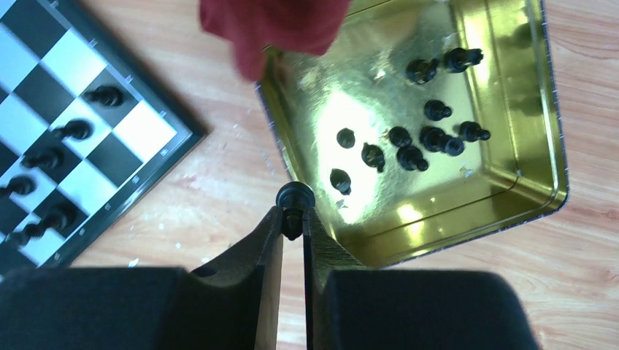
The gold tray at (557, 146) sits 19.9 centimeters from the camera.
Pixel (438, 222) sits 25.0 centimeters from the camera.
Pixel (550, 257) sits 27.6 centimeters from the camera.
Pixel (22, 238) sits 24.0 centimeters from the camera.
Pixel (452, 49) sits 22.9 centimeters from the camera.
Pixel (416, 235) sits 24.2 centimeters from the camera.
